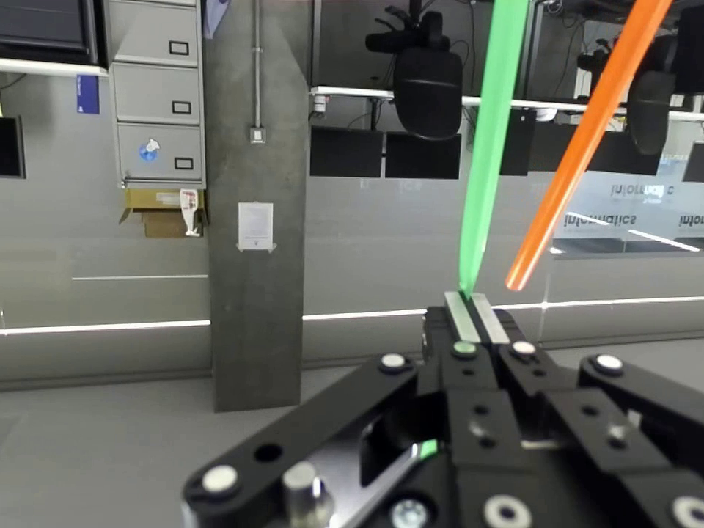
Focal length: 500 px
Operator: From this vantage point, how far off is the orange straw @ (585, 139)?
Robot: 0.16 m
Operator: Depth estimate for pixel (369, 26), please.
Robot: 3.29 m
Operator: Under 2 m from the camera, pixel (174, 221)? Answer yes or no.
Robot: No
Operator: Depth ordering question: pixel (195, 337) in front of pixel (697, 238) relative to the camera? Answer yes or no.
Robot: Yes
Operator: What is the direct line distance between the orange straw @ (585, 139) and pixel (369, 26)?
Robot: 3.49 m
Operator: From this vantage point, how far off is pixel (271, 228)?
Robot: 3.22 m
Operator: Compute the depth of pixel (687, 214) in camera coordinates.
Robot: 4.52 m
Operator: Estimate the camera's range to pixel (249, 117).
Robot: 3.01 m
